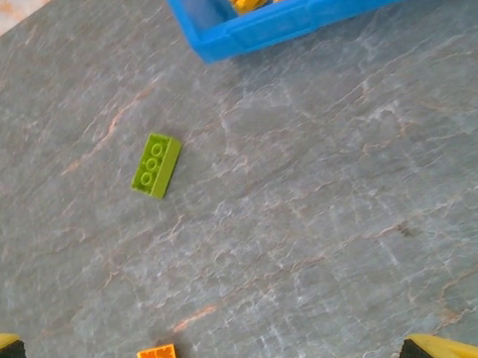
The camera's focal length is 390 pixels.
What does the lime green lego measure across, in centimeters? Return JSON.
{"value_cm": 3.8}
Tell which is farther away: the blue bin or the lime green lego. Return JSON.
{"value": "lime green lego"}
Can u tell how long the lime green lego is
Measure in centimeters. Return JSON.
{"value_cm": 6.5}
